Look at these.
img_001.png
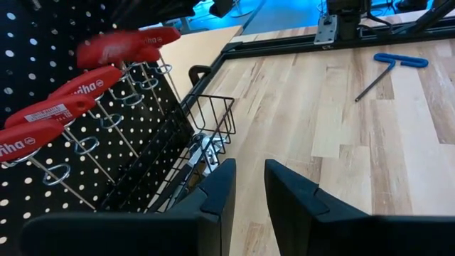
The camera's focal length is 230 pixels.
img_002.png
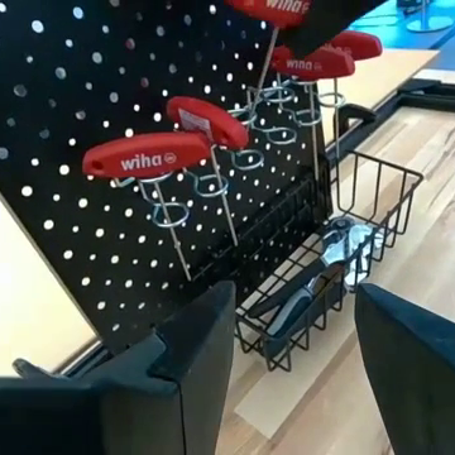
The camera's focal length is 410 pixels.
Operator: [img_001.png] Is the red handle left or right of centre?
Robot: Left.
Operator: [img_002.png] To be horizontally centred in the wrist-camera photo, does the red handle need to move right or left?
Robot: Right.
